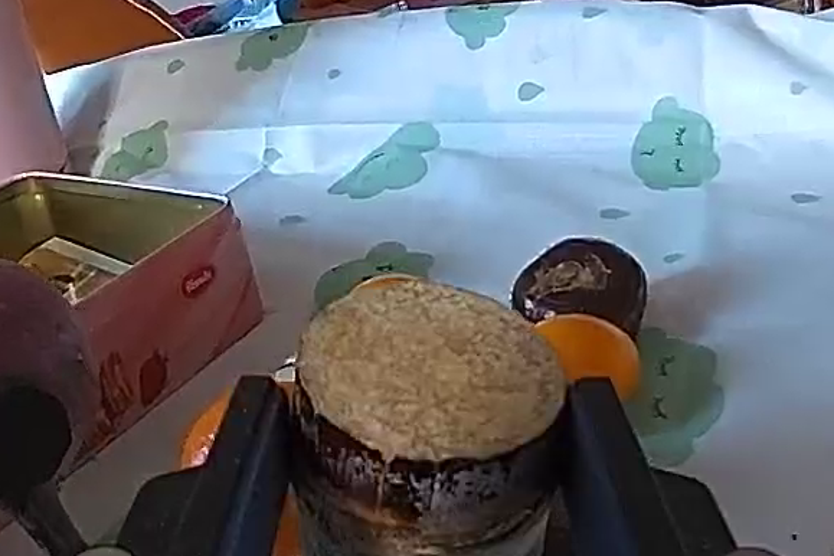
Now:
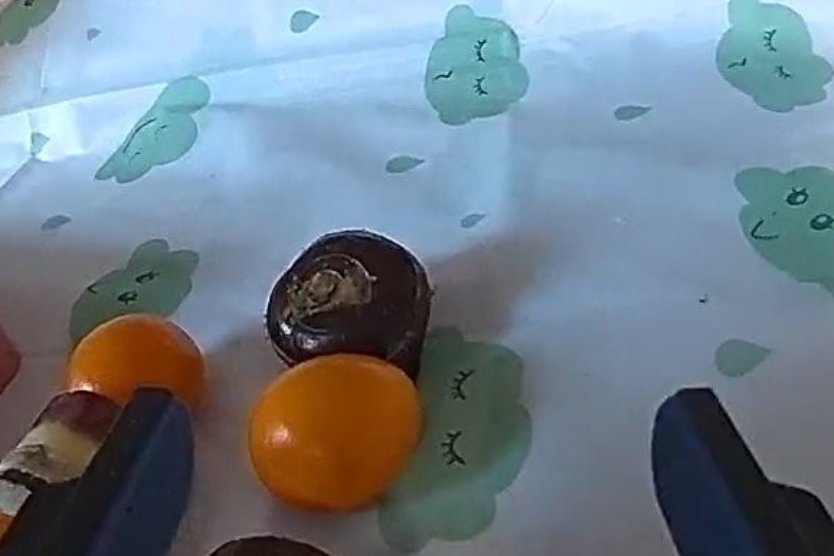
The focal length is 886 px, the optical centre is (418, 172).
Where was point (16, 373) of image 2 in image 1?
[260, 323]
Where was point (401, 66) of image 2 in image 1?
[611, 141]
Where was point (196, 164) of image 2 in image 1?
[427, 192]
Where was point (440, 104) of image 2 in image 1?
[643, 174]
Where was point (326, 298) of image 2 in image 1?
[568, 281]
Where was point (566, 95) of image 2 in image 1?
[752, 180]
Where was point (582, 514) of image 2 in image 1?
[761, 457]
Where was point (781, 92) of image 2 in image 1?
out of view
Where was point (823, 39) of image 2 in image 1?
out of view
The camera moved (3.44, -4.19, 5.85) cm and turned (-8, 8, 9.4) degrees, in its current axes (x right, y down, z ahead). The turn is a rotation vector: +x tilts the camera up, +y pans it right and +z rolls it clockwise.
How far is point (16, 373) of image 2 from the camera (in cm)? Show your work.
Same point in image 1: (260, 323)
Lens distortion: too large to triangulate
Depth by eye: about 26.9 cm
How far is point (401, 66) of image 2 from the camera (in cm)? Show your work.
Same point in image 1: (611, 141)
Lens distortion: small
With the camera's turn undone = (611, 141) rotated by (8, -8, -9.4) degrees = (469, -3)
Parallax in y = -3 - 66 = -69 px
Pixels from centre = -3 - 172 = -175 px
Depth = (focal length * move down - pixels from centre * move ahead) / parallax = (886 * (-4.19) - (-175) * 5.85) / (-69) = (-3712.34 - (-1023.75)) / (-69) = -2688.59 / (-69) = 39.0 cm
